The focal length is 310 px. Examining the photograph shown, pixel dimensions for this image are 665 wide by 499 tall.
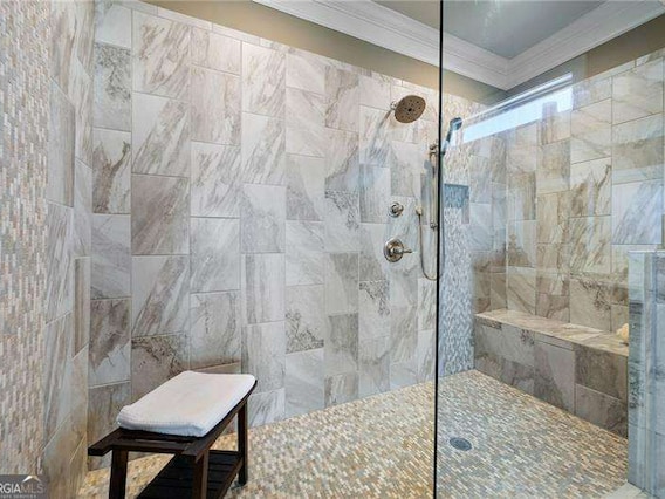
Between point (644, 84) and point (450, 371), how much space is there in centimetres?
190

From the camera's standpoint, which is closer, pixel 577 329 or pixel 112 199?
pixel 112 199

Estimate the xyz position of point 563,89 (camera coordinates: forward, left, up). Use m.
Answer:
(1.84, -1.44, 0.99)

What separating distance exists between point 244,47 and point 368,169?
959 mm

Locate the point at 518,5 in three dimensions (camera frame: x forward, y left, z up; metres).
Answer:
(1.76, -1.10, 1.44)

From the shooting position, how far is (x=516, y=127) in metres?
1.92

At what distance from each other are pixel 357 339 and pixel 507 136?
162 centimetres

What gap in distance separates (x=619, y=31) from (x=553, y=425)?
2245 millimetres

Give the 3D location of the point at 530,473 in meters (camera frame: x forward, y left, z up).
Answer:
(1.27, -0.85, -0.96)

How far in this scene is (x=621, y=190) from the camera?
166 cm

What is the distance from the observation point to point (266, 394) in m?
1.74

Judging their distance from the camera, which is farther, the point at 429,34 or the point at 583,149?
the point at 429,34

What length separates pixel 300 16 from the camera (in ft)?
5.93

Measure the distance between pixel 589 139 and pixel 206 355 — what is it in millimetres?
2499

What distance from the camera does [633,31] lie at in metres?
1.65

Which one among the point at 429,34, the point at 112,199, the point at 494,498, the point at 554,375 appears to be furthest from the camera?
the point at 429,34

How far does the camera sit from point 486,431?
4.89ft

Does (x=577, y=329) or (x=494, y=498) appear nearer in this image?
(x=494, y=498)

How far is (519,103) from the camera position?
1.92 meters

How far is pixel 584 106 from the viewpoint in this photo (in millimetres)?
1779

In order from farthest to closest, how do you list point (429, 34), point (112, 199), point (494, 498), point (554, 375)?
1. point (429, 34)
2. point (554, 375)
3. point (112, 199)
4. point (494, 498)

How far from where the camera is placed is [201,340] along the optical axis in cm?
159

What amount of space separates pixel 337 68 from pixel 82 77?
129cm
